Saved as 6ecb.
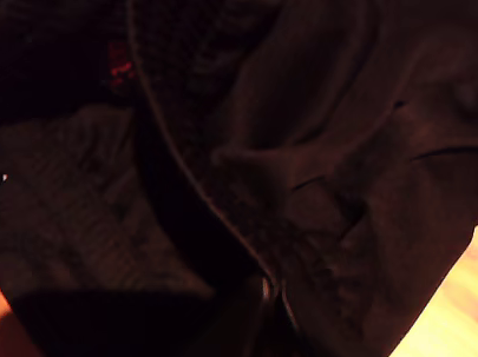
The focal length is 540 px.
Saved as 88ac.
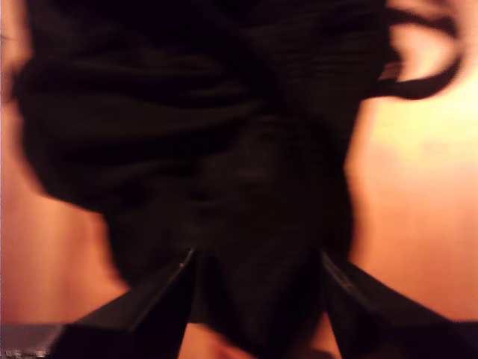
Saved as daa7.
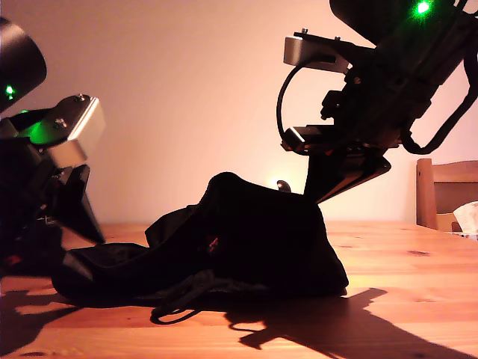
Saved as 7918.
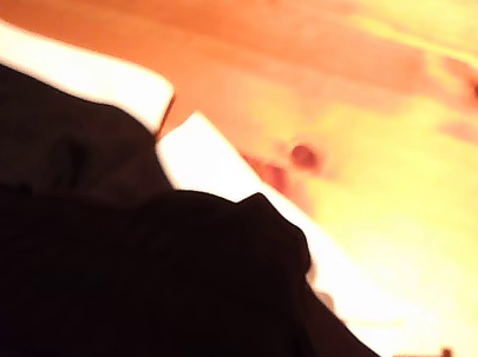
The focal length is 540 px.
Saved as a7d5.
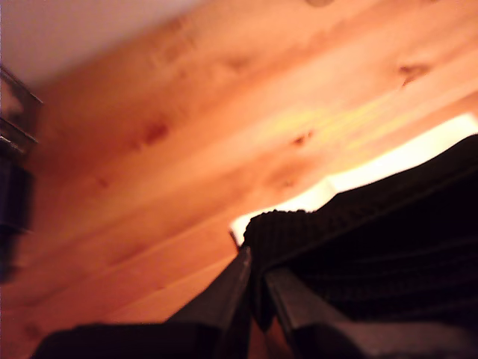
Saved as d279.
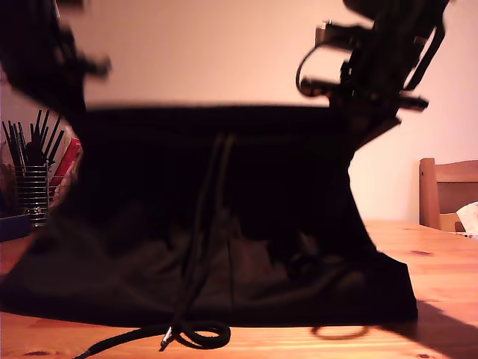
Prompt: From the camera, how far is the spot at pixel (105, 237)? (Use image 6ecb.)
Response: approximately 218 millimetres

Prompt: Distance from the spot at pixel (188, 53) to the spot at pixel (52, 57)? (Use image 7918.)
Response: approximately 82 millimetres

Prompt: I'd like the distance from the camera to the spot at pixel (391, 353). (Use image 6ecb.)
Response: approximately 217 millimetres

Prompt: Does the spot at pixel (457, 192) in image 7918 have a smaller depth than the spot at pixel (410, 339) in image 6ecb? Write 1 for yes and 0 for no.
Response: 0

